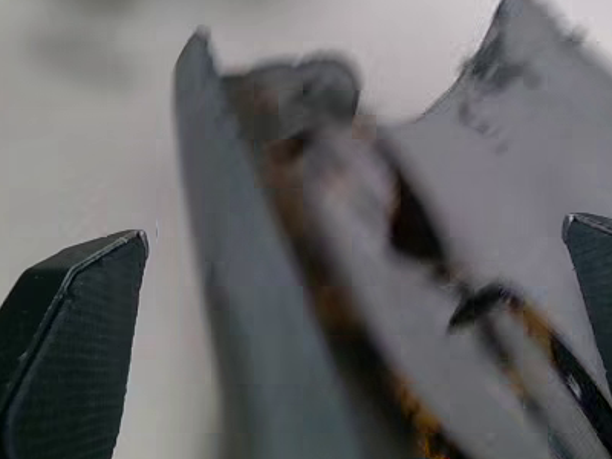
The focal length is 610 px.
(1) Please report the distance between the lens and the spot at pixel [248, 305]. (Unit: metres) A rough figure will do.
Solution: It's 0.11 m away.
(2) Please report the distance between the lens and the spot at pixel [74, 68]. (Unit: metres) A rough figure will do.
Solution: It's 0.21 m away.
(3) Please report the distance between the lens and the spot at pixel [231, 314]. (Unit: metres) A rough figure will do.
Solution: It's 0.11 m away.
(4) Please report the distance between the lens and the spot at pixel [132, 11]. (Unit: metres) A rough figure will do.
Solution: It's 0.23 m away.
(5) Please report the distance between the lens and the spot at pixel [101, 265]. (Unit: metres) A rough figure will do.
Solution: It's 0.08 m away.
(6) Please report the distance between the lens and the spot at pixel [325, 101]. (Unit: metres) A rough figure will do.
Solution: It's 0.18 m away.
